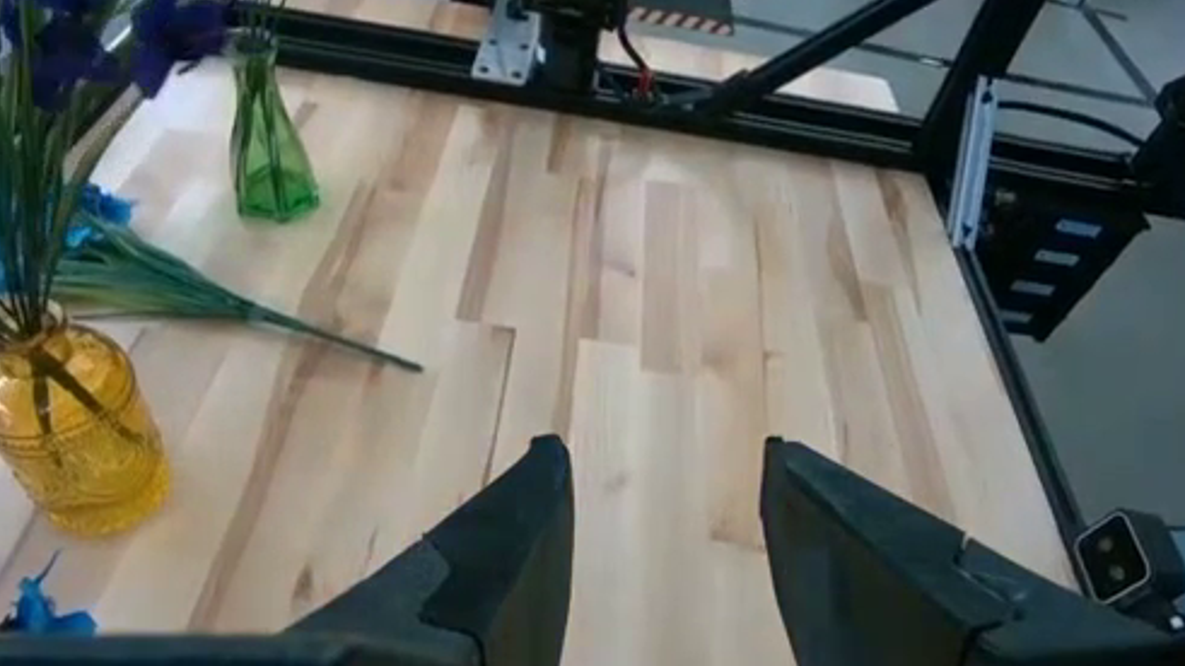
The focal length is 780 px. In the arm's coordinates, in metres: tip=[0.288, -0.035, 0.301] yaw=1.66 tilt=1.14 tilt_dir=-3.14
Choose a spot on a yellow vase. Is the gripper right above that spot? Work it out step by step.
Yellow vase: at (59, 411)
Going straight down, the gripper lands: below the picture
Offset right in the picture ≈ -0.217 m
Offset up in the picture ≈ 0.157 m
Picture right, in the arm's axes = (cos(yaw), sin(yaw)) = (cos(1.66), sin(1.66)) = (-0.089, 0.996)
Picture up, in the arm's axes = (-sin(yaw), cos(yaw)) = (-0.996, -0.089)
Move = offset right × picture right + offset up × picture up = -0.217 × (-0.089, 0.996) + 0.157 × (-0.996, -0.089) = (-0.137, -0.230) m
Goal = tip + move = (0.288, -0.035) + (-0.137, -0.230) = (0.151, -0.265) m
Length of the move = √((-0.137)² + (-0.230)²) = 0.268 m
Lined up (within 0.02 m)? 0.268 ≥ 0.02, so no
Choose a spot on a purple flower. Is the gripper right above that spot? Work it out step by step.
Purple flower: at (177, 27)
Going straight down, the gripper lands: below the picture
Offset right in the picture ≈ -0.139 m
Offset up in the picture ≈ 0.177 m
Picture right, in the arm's axes = (cos(yaw), sin(yaw)) = (cos(1.66), sin(1.66)) = (-0.089, 0.996)
Picture up, in the arm's axes = (-sin(yaw), cos(yaw)) = (-0.996, -0.089)
Move = offset right × picture right + offset up × picture up = -0.139 × (-0.089, 0.996) + 0.177 × (-0.996, -0.089) = (-0.164, -0.154) m
Goal = tip + move = (0.288, -0.035) + (-0.164, -0.154) = (0.124, -0.189) m
Length of the move = √((-0.164)² + (-0.154)²) = 0.225 m
Lined up (within 0.02 m)? 0.225 ≥ 0.02, so no
